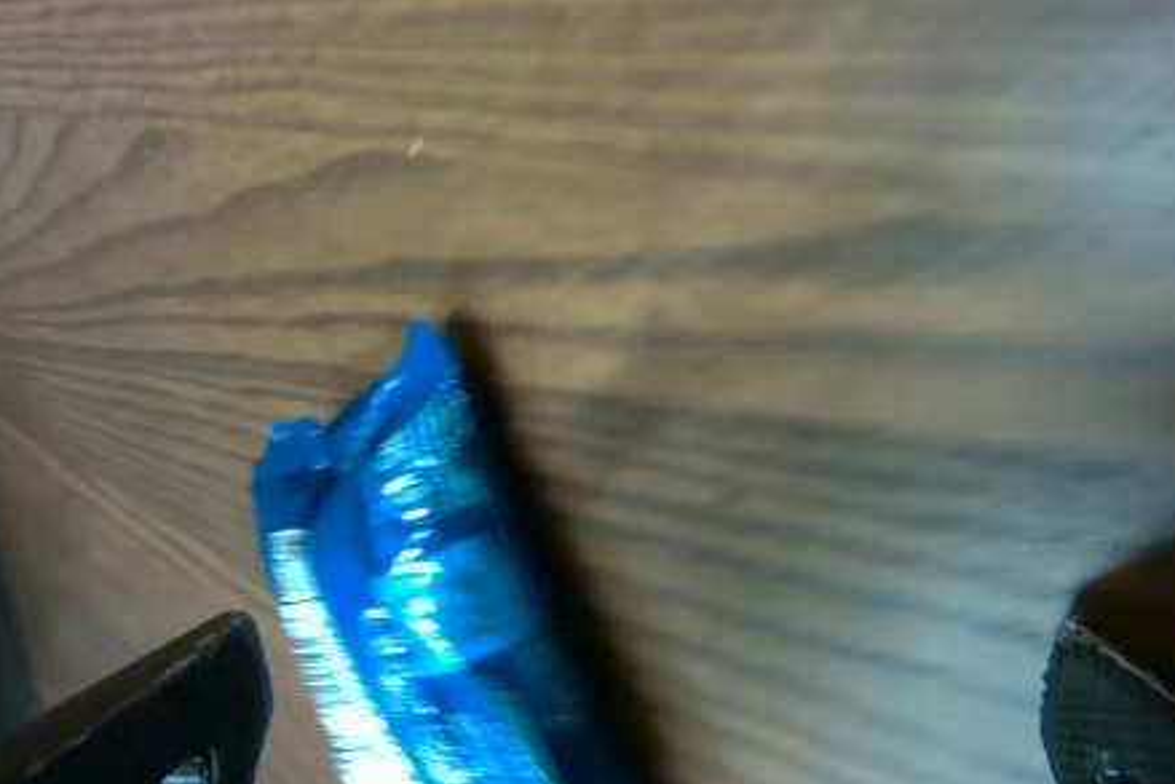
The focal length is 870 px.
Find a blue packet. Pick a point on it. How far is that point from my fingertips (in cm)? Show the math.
Where the fingertips would meet: at (648, 662), depth ≈ 9.5 cm
Blue packet: at (464, 734), depth ≈ 13.5 cm
Ahead = object depth - fingertip depth = 13.5 - 9.5 = 4.0 cm
Right of the fingertips ≈ -2.9 cm
Down from the fingertips ≈ 2.6 cm
Total distance = √(ahead² + right² + down²) = √(4.0² + (-2.9)² + 2.6²) = 5.6 cm
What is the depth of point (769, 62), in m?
0.10
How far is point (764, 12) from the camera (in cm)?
10.1
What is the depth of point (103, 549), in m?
0.31
